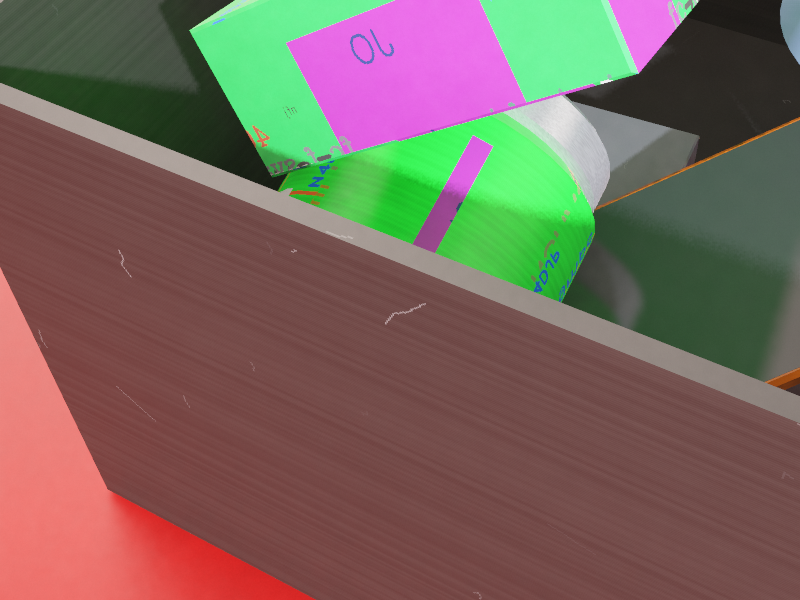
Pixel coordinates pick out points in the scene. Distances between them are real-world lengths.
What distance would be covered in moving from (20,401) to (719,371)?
0.28 meters

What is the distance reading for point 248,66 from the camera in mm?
247

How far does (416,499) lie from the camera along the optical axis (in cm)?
25.8

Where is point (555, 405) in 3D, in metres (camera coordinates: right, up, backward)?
(0.027, -0.018, -0.203)

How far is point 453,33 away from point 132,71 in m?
0.11

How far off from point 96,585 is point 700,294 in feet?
0.65

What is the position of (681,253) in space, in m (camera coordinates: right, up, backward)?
(0.084, 0.014, -0.352)

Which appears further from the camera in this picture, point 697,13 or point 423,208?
point 697,13

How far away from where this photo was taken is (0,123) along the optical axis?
0.764 feet

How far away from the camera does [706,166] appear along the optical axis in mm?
363

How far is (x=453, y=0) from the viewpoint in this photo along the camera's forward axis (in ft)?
0.70

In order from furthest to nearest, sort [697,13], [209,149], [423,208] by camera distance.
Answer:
[697,13]
[209,149]
[423,208]

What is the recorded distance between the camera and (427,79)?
0.740 feet

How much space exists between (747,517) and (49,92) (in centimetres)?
17.9

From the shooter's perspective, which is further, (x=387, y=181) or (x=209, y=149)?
(x=209, y=149)

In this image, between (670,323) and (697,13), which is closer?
(670,323)

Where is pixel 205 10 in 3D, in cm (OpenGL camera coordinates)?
(-5.2, 7.7, -31.3)

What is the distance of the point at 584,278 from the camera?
35.7 centimetres

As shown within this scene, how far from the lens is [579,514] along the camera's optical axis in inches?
8.89

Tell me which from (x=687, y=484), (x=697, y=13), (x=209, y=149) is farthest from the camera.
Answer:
(x=697, y=13)

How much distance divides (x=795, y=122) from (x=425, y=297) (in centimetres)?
20.6

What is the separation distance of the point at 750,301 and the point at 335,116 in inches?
6.07

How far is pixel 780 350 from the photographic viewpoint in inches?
12.98
